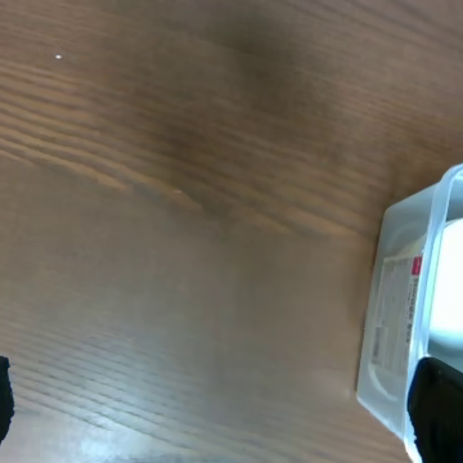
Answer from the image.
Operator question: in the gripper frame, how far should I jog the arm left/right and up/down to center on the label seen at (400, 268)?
right by 5.3 inches and down by 3.0 inches

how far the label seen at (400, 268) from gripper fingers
9.2 inches

